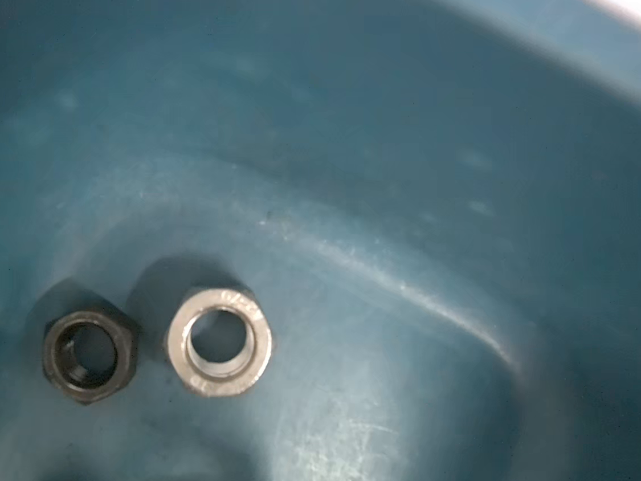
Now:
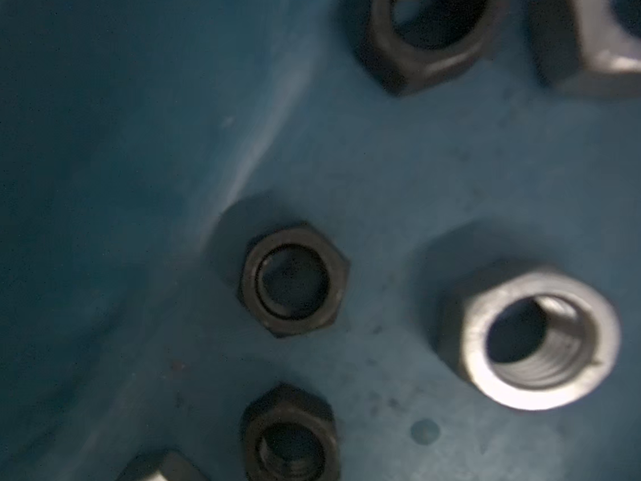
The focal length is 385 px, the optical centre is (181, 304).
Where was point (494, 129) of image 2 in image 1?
[164, 405]
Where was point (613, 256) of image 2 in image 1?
[263, 475]
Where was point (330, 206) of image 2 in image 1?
[68, 468]
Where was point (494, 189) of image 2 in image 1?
[176, 443]
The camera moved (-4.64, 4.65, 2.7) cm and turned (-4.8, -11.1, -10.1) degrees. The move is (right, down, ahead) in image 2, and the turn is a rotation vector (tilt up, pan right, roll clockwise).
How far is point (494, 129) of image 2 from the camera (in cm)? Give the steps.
Match in image 1: (164, 405)
Lens distortion: small, but non-square pixels can throw off triangulation
Depth by eye ≈ 7.1 cm
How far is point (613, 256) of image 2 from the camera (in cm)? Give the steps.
Match in image 1: (263, 475)
Lens distortion: small, but non-square pixels can throw off triangulation
Depth by eye ≈ 7.1 cm
